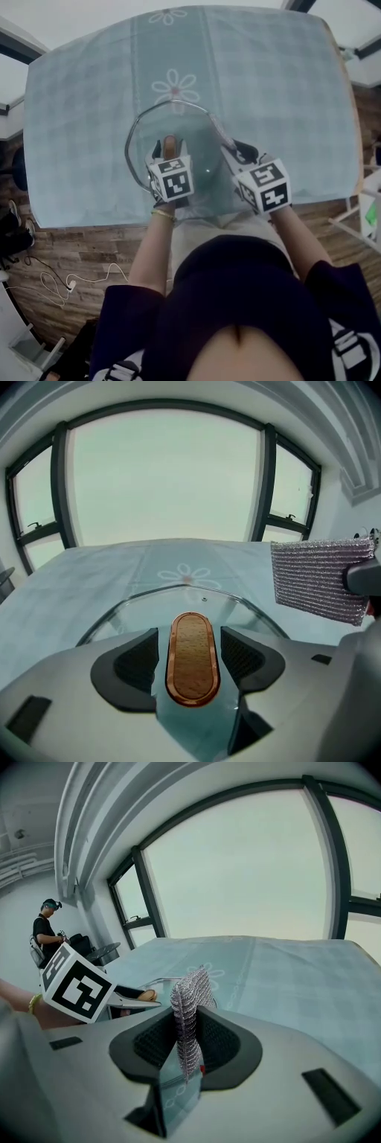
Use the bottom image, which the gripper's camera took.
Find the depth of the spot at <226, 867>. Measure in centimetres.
About 70.5 cm from the camera.
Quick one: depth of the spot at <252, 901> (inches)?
That's 28.7 in.
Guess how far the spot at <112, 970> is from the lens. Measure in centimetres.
Depth: 56.5 cm.
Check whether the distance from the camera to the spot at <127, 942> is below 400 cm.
yes
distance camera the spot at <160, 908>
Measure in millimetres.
It's 1252 mm away.
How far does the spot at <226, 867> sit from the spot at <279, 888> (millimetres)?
The distance is about 408 mm.
